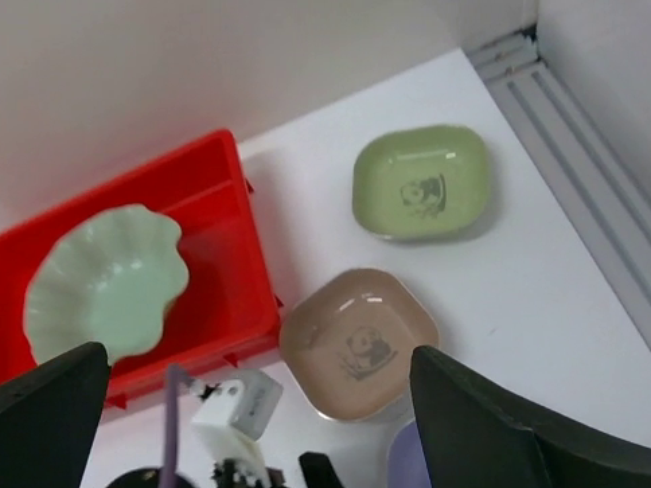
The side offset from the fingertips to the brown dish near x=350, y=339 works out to 3.2 inches right.
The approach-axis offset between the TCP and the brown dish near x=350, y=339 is 9.4 inches.
